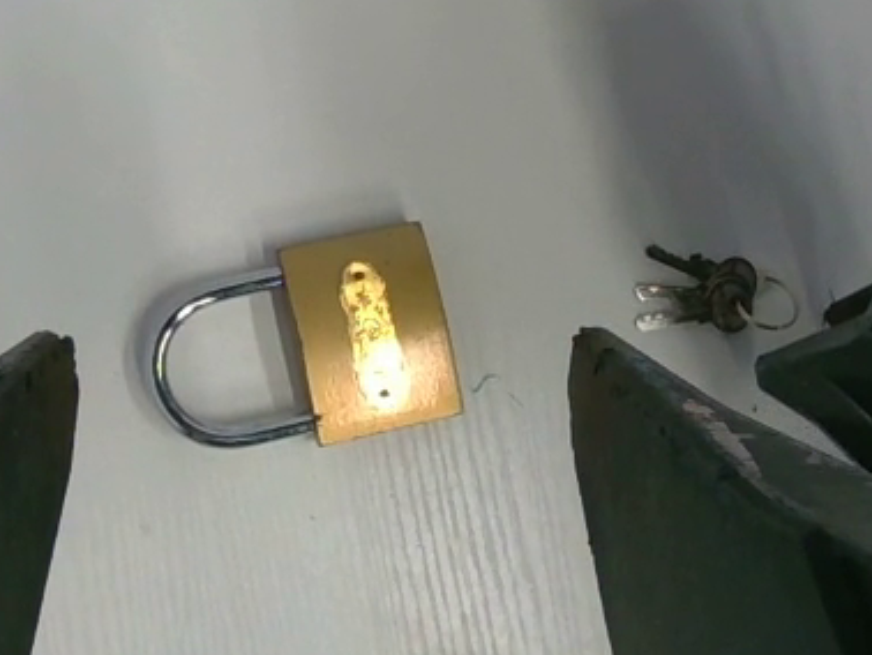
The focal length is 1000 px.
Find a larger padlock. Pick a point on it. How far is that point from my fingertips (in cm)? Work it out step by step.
Where the fingertips would meet: at (320, 352), depth ≈ 14.9 cm
Larger padlock: at (356, 280), depth ≈ 33.1 cm
Ahead = object depth − fingertip depth = 33.1 − 14.9 = 18.2 cm
Right of the fingertips ≈ 0.9 cm
Down from the fingertips ≈ -0.1 cm
Straight-line distance = √(ahead² + right² + down²) = √(18.2² + 0.9² + (-0.1)²) = 18.2 cm
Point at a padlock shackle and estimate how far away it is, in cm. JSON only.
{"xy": [220, 437], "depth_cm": 33.0}
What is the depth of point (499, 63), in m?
0.36
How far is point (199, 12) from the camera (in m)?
0.35
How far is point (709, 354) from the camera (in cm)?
36.4
